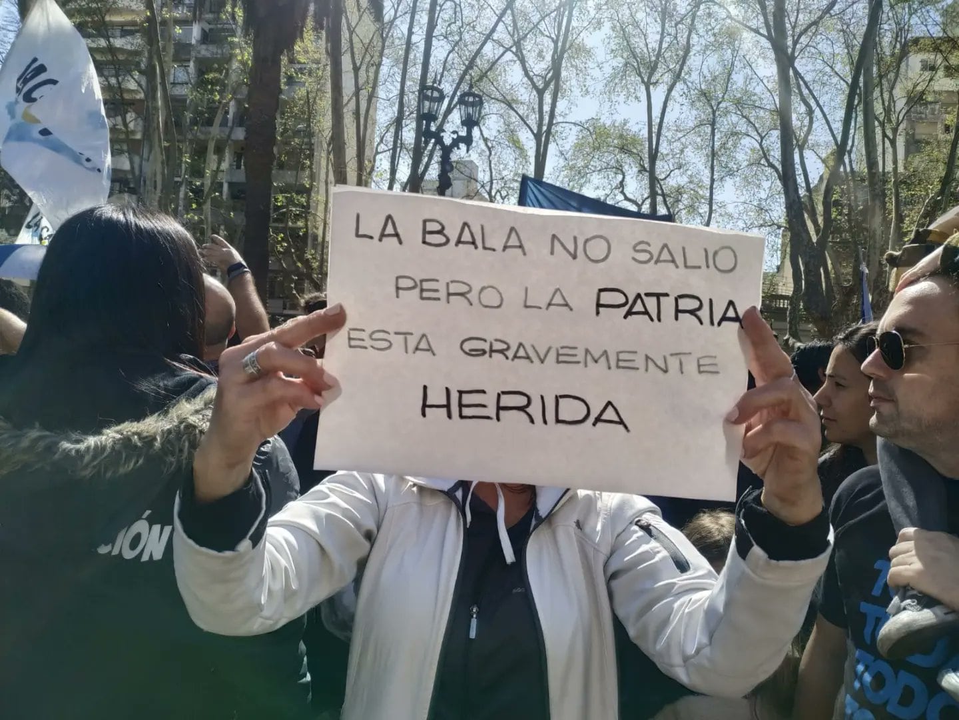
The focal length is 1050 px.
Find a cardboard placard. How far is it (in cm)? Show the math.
Location: (534, 346)
Endpoints: (335, 334), (745, 369)
Apparent span = sqrt((745 - 335)^2 + (369 - 334)^2) = 411 px
True span: about 41.5 cm
Distance = focal length * true span / apparent span = 1050 * 41.5 / 411 = 106.0 cm
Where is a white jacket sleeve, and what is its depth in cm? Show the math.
Location: (704, 604)
Endpoints: (610, 556), (788, 646)
Apparent span = sqrt((788 - 610)^2 + (646 - 556)^2) = 199 px
True span: about 20.5 cm
Distance = focal length * true span / apparent span = 1050 * 20.5 / 199 = 108.2 cm
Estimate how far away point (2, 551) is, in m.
1.036
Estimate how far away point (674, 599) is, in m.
1.124
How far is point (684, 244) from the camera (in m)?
1.056
